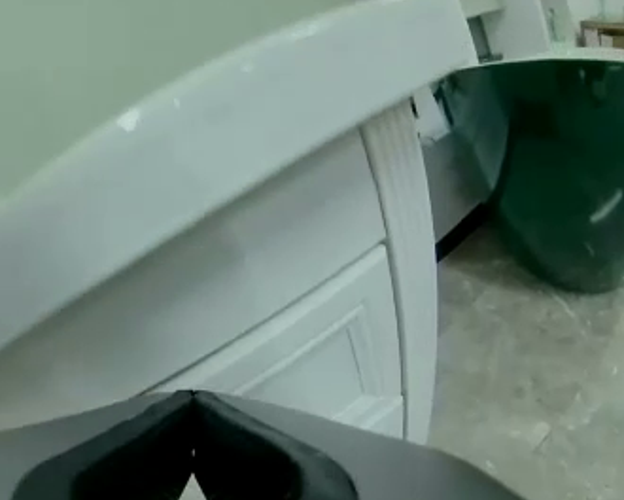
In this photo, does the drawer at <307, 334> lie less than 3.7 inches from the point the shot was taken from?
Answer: no
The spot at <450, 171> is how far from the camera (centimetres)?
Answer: About 102.1 centimetres from the camera.
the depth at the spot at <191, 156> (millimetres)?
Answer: Close to 88 millimetres.
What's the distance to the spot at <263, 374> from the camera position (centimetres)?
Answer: 20.1 centimetres or so.
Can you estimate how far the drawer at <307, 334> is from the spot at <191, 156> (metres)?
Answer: approx 0.157 metres
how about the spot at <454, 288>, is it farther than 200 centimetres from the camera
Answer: no
